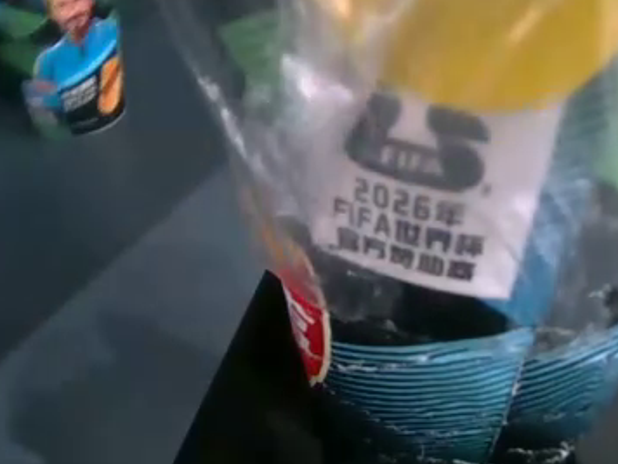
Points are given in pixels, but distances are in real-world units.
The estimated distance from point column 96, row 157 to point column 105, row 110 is 0.031 m.
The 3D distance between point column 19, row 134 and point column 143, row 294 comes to 0.147 m.
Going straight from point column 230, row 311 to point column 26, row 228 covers 0.128 m.
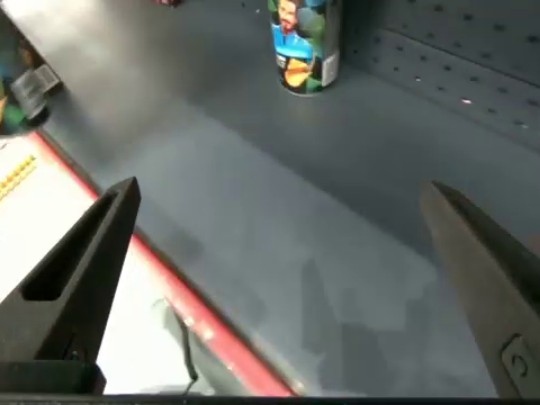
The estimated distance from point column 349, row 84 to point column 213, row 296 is 0.280 m.
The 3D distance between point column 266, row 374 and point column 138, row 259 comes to 0.160 m.
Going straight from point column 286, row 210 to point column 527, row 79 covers 0.234 m.
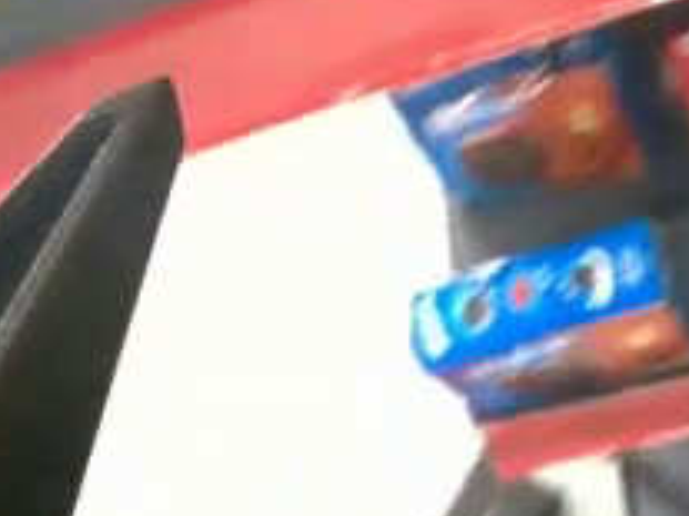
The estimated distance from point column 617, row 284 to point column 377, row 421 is 0.763 m.
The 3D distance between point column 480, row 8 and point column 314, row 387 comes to 1.092 m.
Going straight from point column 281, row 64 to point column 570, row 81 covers 0.331 m.
